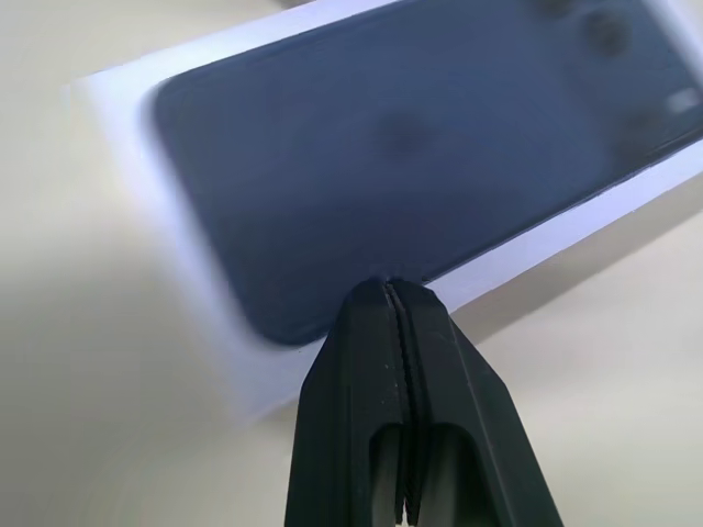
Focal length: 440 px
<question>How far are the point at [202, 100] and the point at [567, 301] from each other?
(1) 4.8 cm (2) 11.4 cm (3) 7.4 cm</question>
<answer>(2) 11.4 cm</answer>
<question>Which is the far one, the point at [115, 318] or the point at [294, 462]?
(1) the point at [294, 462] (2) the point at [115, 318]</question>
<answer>(2) the point at [115, 318]</answer>
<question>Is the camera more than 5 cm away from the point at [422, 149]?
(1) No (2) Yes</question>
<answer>(2) Yes</answer>
